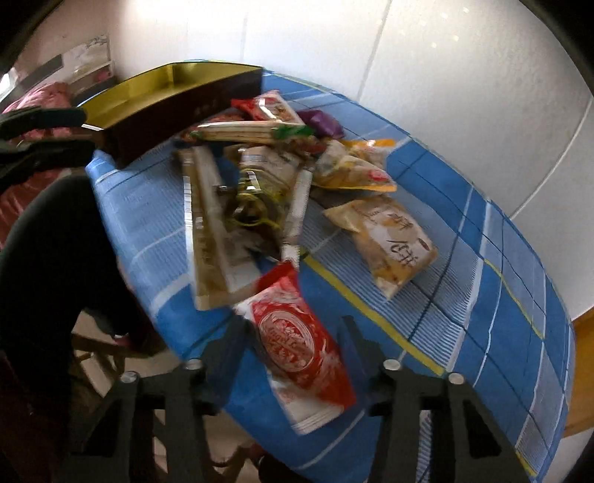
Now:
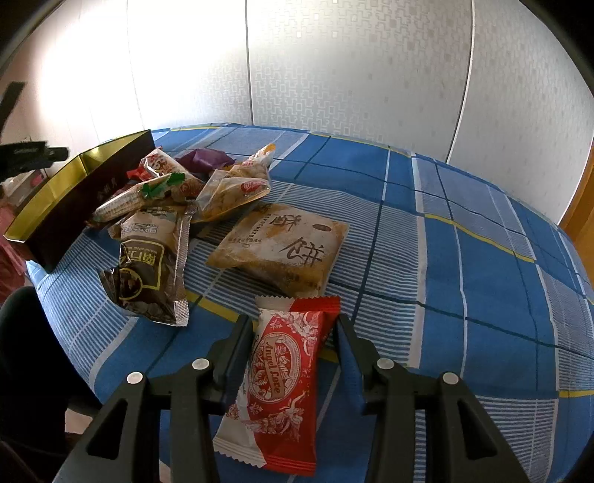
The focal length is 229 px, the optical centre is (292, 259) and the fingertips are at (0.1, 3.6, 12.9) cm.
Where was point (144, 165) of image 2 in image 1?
[258, 104]
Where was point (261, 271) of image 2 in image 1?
[365, 245]
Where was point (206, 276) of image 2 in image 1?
[315, 235]
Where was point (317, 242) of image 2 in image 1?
[416, 252]
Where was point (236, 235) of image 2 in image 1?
[359, 207]
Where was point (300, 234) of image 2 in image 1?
[406, 238]
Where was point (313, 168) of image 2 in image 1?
[412, 175]
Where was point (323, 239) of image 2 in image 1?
[420, 253]
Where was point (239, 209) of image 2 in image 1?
[359, 190]
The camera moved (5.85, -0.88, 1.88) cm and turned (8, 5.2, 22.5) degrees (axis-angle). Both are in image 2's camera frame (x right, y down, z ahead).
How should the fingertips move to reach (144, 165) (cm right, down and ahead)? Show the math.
Match in image 1: (258, 104)
Lens distortion: too large to triangulate
Depth ≈ 21.3 cm
Right of the camera ≈ -17.6 cm
Down from the camera ≈ -11.1 cm
From the fingertips = (right, down, depth) − fingertips = (-17.6, -11.1, 21.3) − (0.1, 3.6, 12.9) = (-17.7, -14.7, 8.4) cm
Would closing now pinch that exact spot? no
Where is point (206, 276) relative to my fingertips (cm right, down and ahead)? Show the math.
Match in image 1: (315, 235)
Lens distortion: small
Corrected for the turn = (315, 235) rotated by (-8, -5.2, -22.5) degrees = (290, 263)
Disparity in x = 290 − 206 = 84 px
Pixels from centre = 290 − 292 = -2 px
Depth = (focal length × move right − pixels from centre × move ahead) / disparity = (229 × 5.85 − (-2) × 1.88) / 84 = (1339.65 − (-3.76)) / 84 = 1343.41 / 84 = 16.0 cm
Right of the camera ≈ -6.3 cm
Down from the camera ≈ 1.2 cm
From the fingertips = (right, down, depth) − fingertips = (-6.3, 1.2, 16.0) − (0.1, 3.6, 12.9) = (-6.4, -2.4, 3.1) cm
Would closing now pinch that exact spot? no
